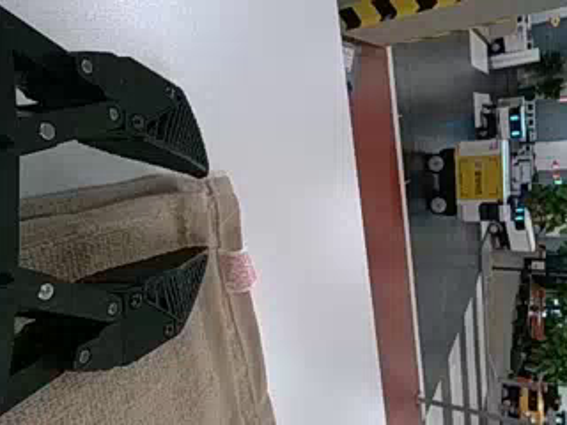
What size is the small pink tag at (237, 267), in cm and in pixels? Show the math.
Physical span ≈ 2.5 cm
Edge pixels: (233, 252), (244, 291)
Span in the image = sqrt((244 - 233)^2 + (291 - 252)^2) = 41 px
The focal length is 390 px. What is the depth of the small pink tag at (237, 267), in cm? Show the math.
Depth = focal length * physical span / span in the image = 390 * 2.5 / 41 = 23.8 cm
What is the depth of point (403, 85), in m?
3.053
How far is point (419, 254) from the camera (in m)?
3.333
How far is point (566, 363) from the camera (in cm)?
921.7
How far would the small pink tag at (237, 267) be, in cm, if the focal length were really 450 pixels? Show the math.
Depth = focal length * physical span / span in the image = 450 * 2.5 / 41 = 27.4 cm
